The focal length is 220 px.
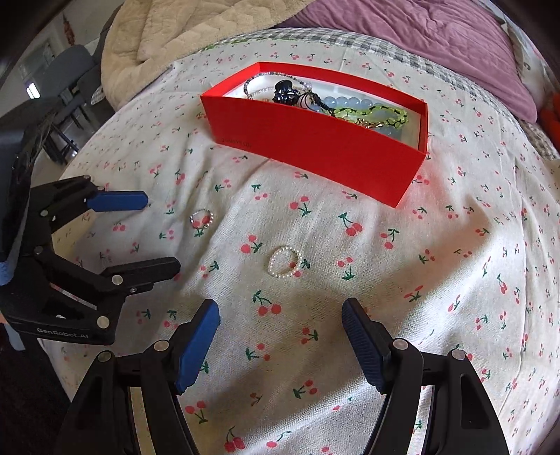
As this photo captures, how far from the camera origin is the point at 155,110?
9.70 inches

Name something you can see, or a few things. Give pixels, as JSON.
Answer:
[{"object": "pearl ring", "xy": [285, 261]}]

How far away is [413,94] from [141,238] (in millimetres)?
383

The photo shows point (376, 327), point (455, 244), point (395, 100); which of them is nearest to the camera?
point (376, 327)

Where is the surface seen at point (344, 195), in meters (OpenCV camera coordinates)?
(0.046, -0.037, 0.150)

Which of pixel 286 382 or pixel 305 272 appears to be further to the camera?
pixel 305 272

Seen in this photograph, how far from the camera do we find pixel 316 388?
0.290 feet

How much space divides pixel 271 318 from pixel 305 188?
0.307ft

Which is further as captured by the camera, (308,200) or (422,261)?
(308,200)

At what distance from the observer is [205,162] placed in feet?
0.576

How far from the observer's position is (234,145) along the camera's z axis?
184mm

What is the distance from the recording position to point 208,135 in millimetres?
194

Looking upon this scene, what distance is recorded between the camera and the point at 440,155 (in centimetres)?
16.1

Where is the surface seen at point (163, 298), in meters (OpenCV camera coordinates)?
(-0.079, 0.035, 0.127)

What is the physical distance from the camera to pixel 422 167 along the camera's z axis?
0.519ft

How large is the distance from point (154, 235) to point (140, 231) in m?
0.017

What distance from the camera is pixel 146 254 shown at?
0.144 metres

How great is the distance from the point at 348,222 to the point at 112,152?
32.7 cm
